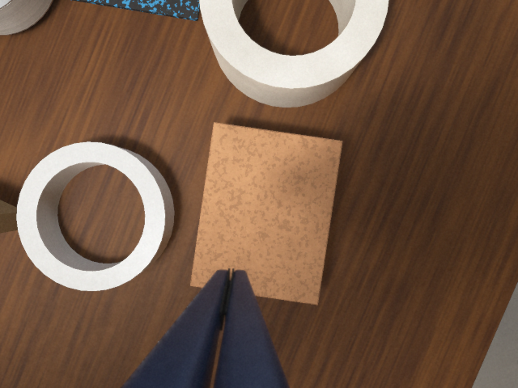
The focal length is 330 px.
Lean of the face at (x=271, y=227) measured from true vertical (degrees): 90
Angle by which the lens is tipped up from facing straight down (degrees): 1
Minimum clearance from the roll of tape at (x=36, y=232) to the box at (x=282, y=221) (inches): 1
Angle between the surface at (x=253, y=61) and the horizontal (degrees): 0
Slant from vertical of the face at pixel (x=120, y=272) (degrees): 90
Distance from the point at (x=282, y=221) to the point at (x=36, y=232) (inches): 7
